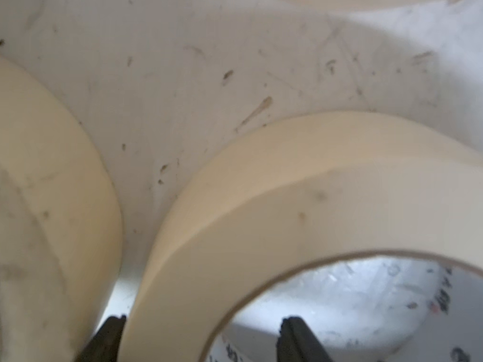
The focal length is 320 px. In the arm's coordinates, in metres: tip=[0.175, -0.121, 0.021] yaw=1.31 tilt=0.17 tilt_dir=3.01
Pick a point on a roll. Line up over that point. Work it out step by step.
Roll: at (463, 291)
Where the gripper would land: (204, 332)
Error right in the picture ≈ 0.077 m
Error up in the picture ≈ 0.010 m
Picture right, in the arm's axes = (cos(yaw), sin(yaw)) = (cos(1.31), sin(1.31)) = (0.258, 0.966)
Picture up, in the arm's axes = (-sin(yaw), cos(yaw)) = (-0.966, 0.258)
Move = error right · picture right + error up · picture up = 0.077 · (0.258, 0.966) + 0.010 · (-0.966, 0.258) = (0.010, 0.077) m
Goal = tip + move = (0.175, -0.121) + (0.010, 0.077) = (0.185, -0.044) m
Length of the move = √(0.010² + 0.077²) = 0.078 m
Lined up to begin with (within 0.02 m)? 0.078 ≥ 0.02, so no
